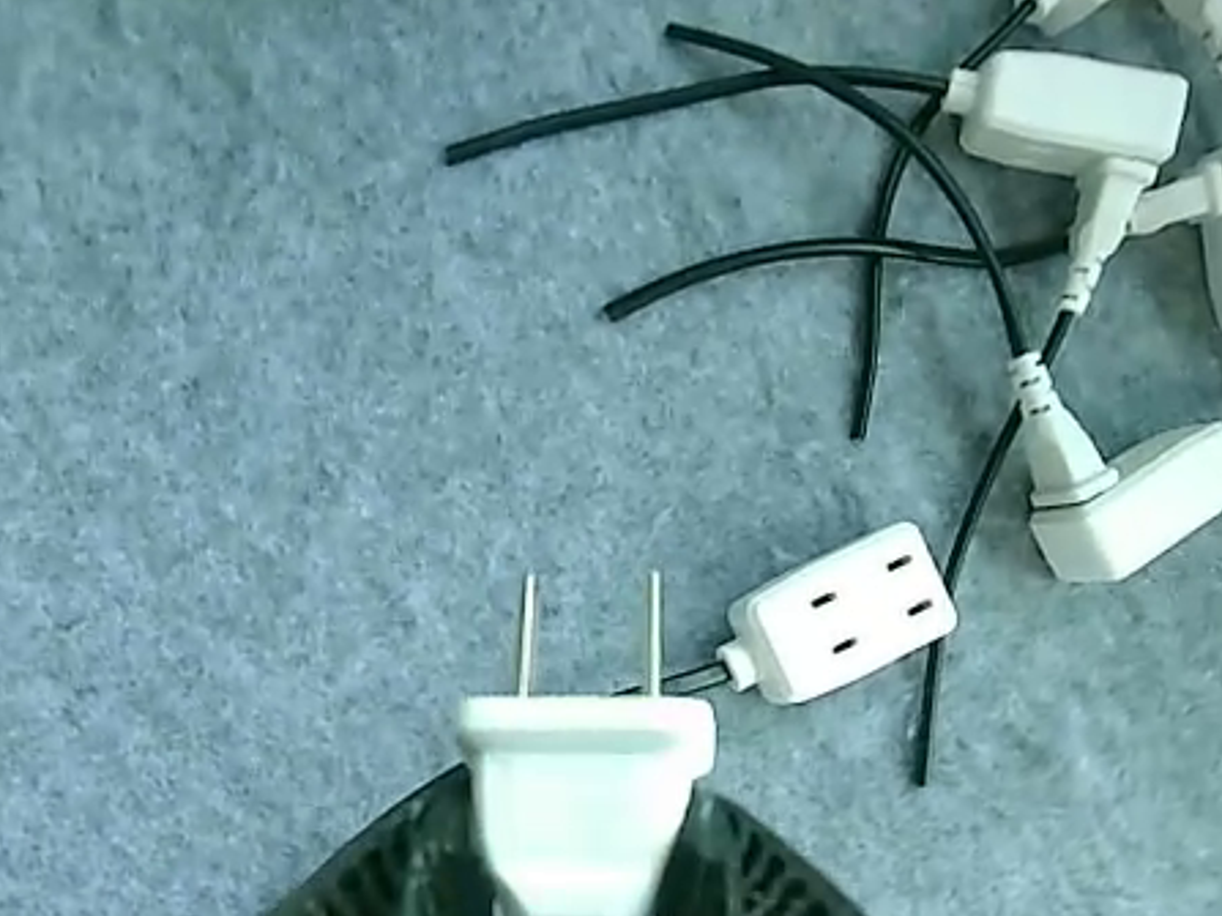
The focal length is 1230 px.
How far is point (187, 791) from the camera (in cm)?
27.2
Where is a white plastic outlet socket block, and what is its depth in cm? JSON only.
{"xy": [840, 616], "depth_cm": 28.7}
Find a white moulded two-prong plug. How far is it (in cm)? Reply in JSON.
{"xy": [583, 747], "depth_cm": 12.1}
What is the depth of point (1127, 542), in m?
0.298
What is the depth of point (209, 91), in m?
0.282
